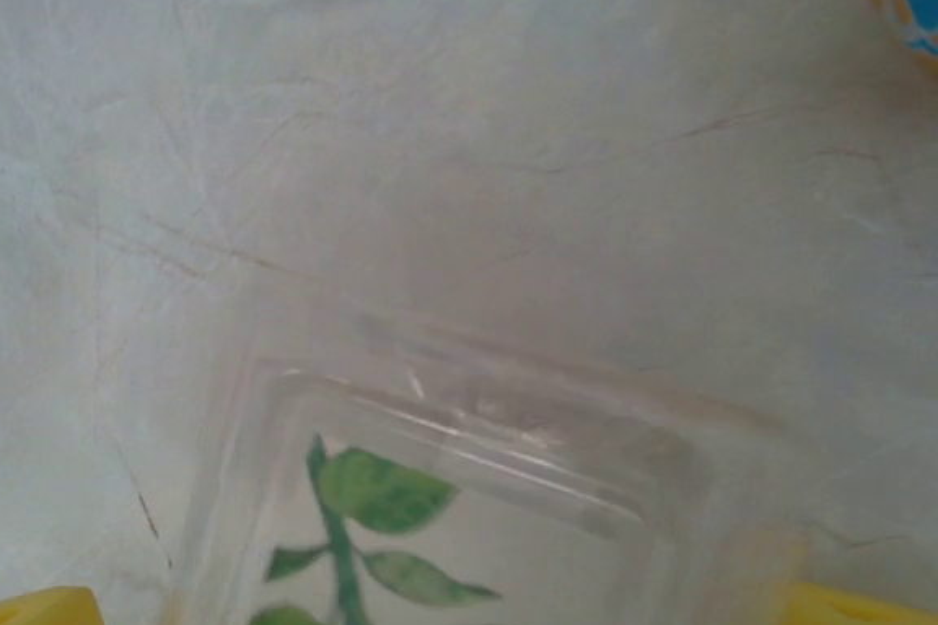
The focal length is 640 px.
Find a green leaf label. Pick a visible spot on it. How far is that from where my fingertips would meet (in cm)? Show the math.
Where the fingertips would meet: pixel (419, 617), depth ≈ 9.3 cm
Green leaf label: pixel (404, 573), depth ≈ 11.4 cm
Forward = object depth - fingertip depth = 11.4 - 9.3 = 2.1 cm
Right of the fingertips ≈ -0.2 cm
Down from the fingertips ≈ 0.0 cm
Distance = √(forward² + right² + down²) = √(2.1² + (-0.2)² + 0.0²) = 2.1 cm
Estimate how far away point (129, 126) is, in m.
0.14
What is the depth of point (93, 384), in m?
0.14
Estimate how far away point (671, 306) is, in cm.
10.0
